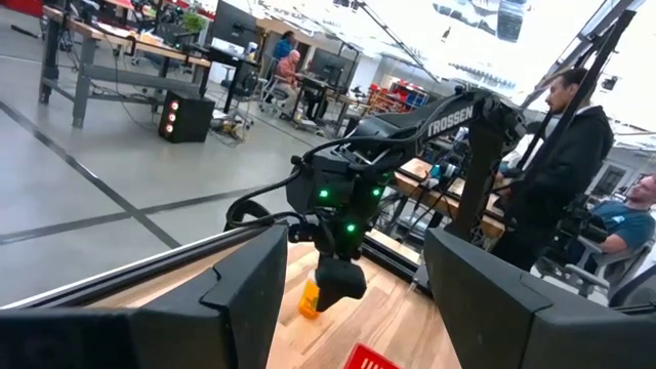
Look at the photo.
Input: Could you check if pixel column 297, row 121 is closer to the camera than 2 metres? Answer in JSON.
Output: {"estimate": false}
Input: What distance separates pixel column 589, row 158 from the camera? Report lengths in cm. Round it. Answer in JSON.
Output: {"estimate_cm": 139}
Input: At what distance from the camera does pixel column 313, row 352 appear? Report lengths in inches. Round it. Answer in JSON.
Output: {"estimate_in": 18}
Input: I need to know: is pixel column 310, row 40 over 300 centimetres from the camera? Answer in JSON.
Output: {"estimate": true}
